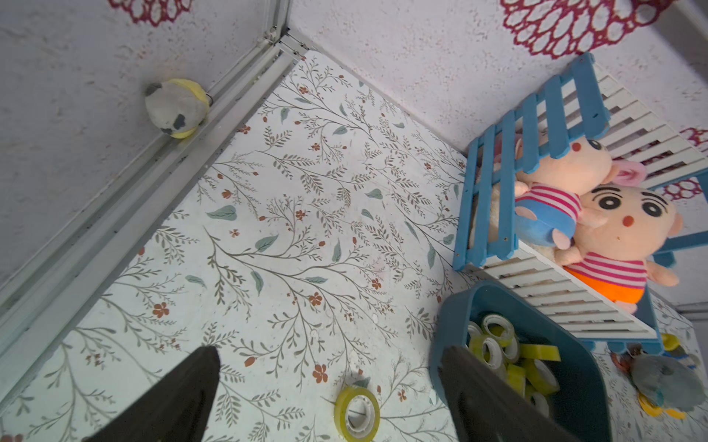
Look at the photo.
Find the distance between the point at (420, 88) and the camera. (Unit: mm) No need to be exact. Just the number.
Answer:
487
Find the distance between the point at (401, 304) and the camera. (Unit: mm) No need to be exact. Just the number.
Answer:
347
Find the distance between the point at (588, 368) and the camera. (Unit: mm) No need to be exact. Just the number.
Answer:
366
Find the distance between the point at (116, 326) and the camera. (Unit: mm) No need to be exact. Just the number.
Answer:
231
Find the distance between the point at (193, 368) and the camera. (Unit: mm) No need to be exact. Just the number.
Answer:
78
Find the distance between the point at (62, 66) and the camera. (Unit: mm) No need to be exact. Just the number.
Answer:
207
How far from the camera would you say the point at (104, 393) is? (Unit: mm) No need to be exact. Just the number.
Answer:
213
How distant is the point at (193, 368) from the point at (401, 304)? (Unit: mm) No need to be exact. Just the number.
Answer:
309
